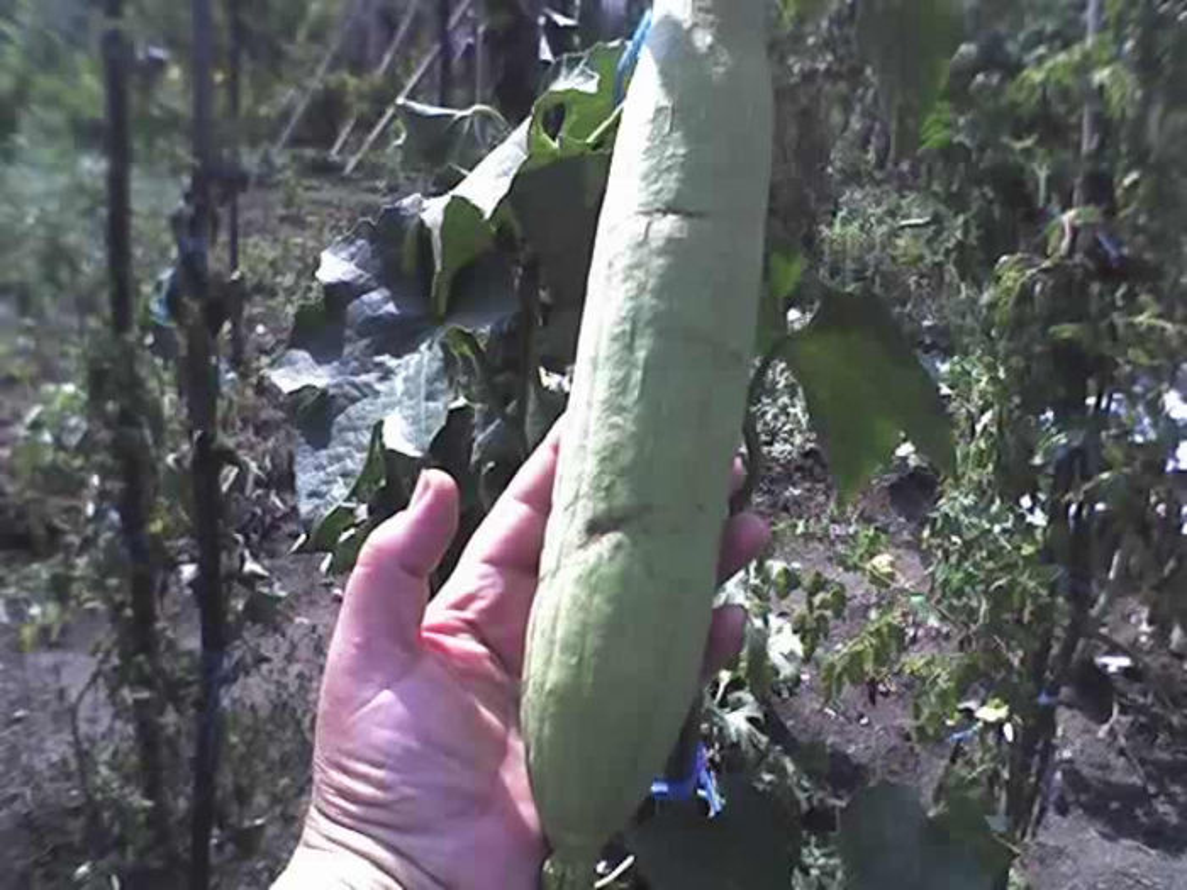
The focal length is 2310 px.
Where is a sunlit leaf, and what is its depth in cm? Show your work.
Pixel: (865, 390)
Endpoints: (823, 299), (941, 470)
Apparent size = sqrt((941 - 823)^2 + (470 - 299)^2) = 208 px
Physical size: about 9.4 cm
Distance = focal length * physical size / apparent size = 2310 * 9.4 / 208 = 104.4 cm
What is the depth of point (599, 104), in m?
1.01
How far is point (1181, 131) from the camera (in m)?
1.14
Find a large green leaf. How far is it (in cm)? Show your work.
Pixel: (377, 353)
Endpoints: (302, 512), (421, 204)
Apparent size = sqrt((421 - 302)^2 + (512 - 204)^2) = 330 px
Physical size: about 15.2 cm
Distance = focal length * physical size / apparent size = 2310 * 15.2 / 330 = 106.4 cm
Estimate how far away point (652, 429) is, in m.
0.84
